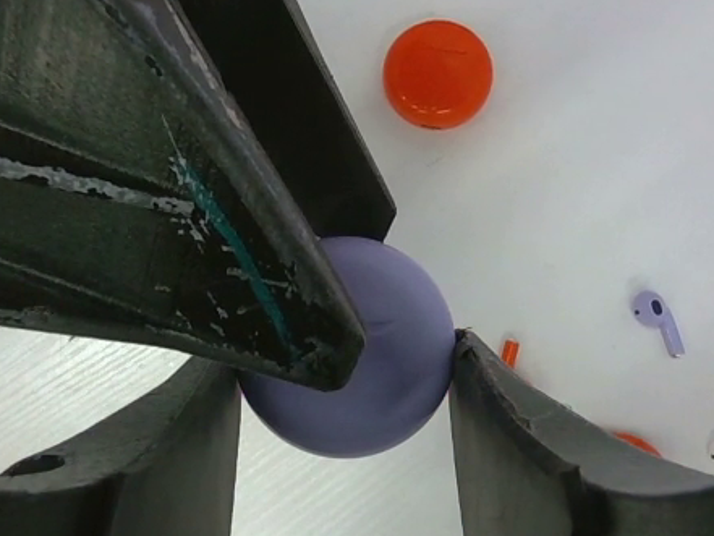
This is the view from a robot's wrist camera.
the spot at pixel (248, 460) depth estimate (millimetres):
270
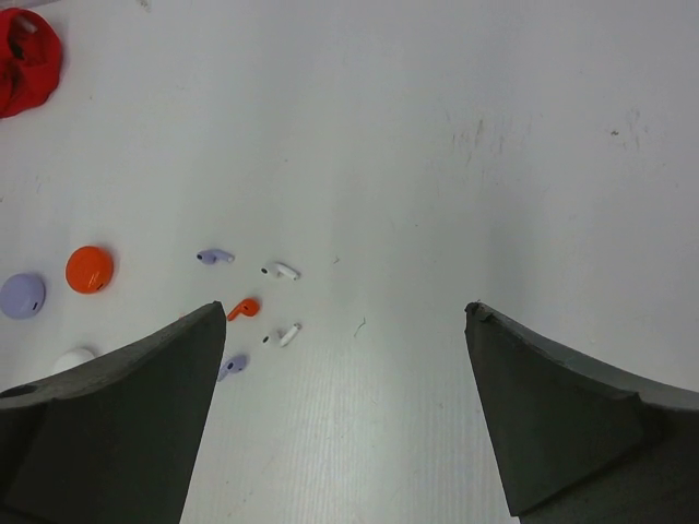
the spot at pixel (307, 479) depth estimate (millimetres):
329
